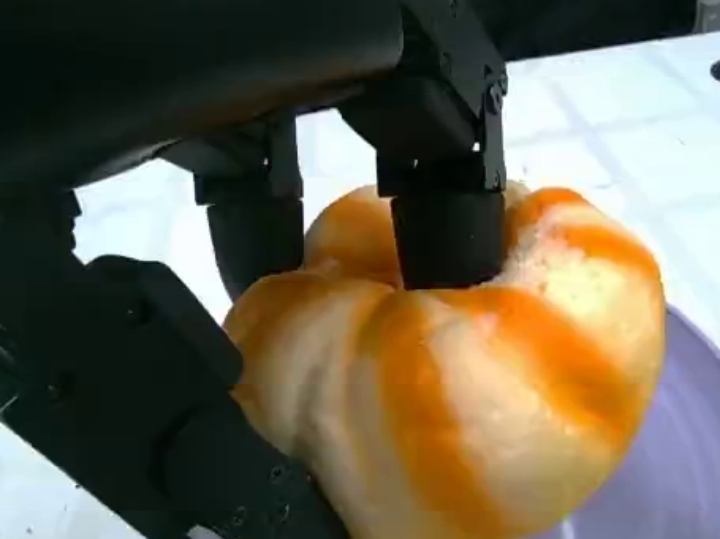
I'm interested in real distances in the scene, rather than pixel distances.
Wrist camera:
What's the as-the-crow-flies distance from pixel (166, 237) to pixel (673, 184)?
28.5 cm
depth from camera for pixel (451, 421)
10.0 cm
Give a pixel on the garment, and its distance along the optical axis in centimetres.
Not found
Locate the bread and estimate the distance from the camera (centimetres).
(453, 408), 10.0 cm
